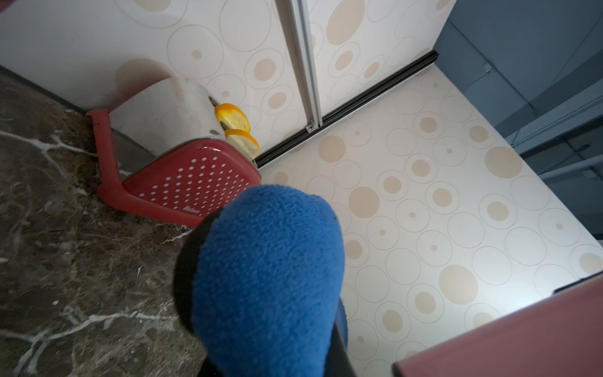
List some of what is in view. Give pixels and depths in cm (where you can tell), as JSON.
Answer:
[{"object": "blue fleece cloth", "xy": [267, 277], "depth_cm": 5.7}, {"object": "thermos", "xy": [522, 343]}]

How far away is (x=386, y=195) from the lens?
73.2 centimetres

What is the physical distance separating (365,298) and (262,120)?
0.627 meters

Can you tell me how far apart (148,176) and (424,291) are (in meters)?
0.764

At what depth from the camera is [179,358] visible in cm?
30.3

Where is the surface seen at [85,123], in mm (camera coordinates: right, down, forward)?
(-356, -101, 351)

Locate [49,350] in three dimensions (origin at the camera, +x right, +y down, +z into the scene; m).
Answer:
(-0.227, 0.139, 0.192)

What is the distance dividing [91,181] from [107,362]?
0.228 m

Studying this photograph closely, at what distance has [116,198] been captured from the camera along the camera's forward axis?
0.999 ft

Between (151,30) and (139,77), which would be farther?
(139,77)

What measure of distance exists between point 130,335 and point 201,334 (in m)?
0.305

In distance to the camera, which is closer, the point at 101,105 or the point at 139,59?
the point at 139,59

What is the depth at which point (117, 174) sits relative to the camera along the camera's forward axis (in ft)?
1.023

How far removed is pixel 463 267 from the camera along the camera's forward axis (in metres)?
0.647

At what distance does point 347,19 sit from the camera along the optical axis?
0.509 metres

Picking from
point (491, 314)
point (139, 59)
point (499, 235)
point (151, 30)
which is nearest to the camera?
point (151, 30)

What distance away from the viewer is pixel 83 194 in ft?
0.954

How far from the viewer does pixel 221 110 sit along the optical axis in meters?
0.392
